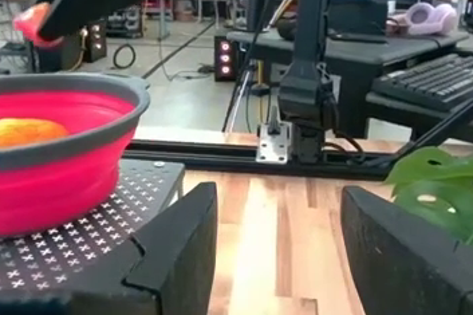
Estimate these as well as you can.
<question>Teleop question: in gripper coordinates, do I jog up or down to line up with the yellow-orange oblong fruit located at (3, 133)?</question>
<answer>down</answer>
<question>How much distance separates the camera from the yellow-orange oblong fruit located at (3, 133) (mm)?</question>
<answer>344mm</answer>
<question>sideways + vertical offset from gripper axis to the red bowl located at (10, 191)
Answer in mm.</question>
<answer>left by 154mm, down by 74mm</answer>
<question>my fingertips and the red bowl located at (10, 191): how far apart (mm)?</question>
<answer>222mm</answer>
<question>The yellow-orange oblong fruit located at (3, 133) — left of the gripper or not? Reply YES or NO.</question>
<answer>YES</answer>
